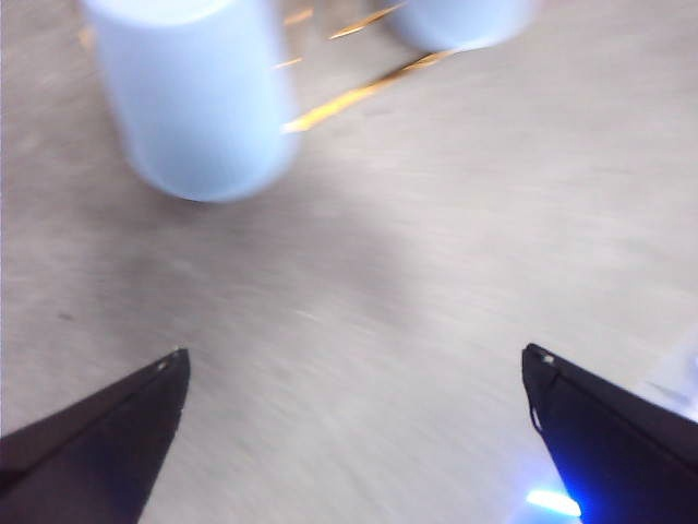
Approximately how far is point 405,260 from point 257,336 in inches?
3.94

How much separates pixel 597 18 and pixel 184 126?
320 millimetres

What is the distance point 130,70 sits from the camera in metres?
0.19

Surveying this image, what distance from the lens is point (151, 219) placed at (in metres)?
0.29

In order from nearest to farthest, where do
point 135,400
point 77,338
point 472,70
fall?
point 135,400, point 77,338, point 472,70

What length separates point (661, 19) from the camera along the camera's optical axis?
0.38 m

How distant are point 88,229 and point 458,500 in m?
0.26

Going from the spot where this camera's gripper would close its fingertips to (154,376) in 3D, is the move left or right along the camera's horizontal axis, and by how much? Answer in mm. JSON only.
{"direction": "left", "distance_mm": 38}

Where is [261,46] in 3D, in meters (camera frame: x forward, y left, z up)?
(0.204, 0.039, 0.089)

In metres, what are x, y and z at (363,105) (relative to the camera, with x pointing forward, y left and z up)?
(0.328, -0.004, 0.104)

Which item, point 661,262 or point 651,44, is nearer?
point 661,262

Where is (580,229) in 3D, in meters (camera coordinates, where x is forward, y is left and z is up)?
(0.327, -0.147, 0.022)

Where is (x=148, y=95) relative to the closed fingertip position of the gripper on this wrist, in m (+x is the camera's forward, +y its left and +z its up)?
(0.065, 0.082, 0.093)

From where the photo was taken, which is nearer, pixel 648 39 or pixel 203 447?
pixel 203 447

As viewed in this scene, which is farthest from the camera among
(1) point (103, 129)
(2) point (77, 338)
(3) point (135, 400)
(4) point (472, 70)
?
(4) point (472, 70)

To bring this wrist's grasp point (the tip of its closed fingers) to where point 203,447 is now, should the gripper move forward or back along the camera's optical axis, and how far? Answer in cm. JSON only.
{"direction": "back", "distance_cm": 4.2}

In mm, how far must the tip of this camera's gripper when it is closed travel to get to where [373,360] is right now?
162

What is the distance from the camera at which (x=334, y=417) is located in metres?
0.28

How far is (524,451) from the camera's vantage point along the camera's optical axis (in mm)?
87

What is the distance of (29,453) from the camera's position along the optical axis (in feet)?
0.21

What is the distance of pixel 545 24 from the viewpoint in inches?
14.17

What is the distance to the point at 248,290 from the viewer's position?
0.958 feet

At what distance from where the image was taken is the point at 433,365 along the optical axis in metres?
0.29

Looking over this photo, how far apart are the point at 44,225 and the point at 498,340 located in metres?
0.28

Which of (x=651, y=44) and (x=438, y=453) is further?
(x=651, y=44)

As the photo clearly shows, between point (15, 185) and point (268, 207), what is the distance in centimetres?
14.6

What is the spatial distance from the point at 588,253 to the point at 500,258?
6.0 centimetres
